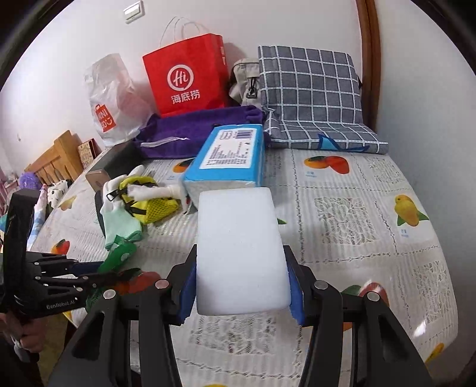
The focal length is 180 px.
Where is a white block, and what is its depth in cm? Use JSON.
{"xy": [242, 269], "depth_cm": 8.9}
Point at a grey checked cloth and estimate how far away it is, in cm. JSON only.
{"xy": [309, 89], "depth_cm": 36.8}
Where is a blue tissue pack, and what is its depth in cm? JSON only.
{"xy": [230, 159], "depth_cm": 22.8}
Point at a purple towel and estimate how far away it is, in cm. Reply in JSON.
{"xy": [195, 125], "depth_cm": 49.0}
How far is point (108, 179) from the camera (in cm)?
29.1
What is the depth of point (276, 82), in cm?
36.3
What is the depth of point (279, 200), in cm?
24.7
